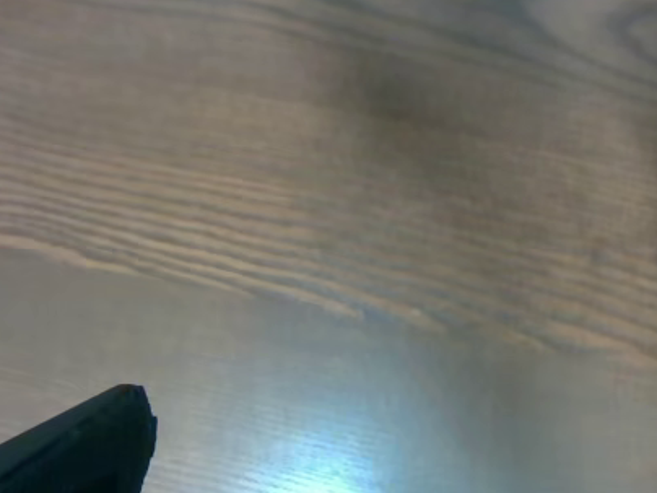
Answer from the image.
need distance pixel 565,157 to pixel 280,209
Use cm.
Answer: Roughly 21.3 cm.
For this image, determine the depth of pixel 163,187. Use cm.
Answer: About 39.9 cm from the camera.
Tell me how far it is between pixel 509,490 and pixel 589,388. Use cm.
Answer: About 8.9 cm.
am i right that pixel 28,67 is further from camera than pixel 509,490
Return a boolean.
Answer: true
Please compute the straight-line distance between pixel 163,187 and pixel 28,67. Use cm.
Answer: 14.1 cm or so.
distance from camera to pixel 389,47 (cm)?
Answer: It's about 39.6 cm away.
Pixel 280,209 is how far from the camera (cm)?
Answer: Close to 38.9 cm.
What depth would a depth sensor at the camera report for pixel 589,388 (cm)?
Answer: Depth: 35.1 cm.
